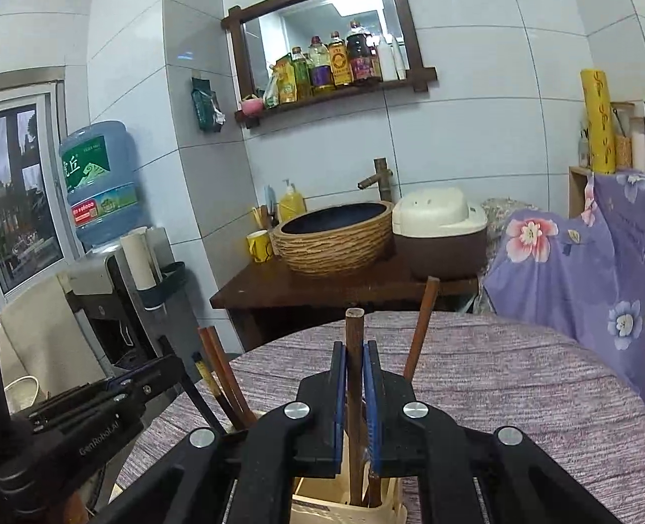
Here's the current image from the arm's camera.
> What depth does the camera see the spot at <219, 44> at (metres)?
0.980 m
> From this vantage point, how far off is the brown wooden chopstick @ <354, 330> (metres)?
0.122 m
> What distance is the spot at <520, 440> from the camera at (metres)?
0.055 m
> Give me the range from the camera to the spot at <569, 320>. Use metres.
0.536 m
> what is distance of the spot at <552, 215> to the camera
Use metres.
0.642 m
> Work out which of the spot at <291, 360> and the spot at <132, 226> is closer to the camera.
the spot at <291, 360>
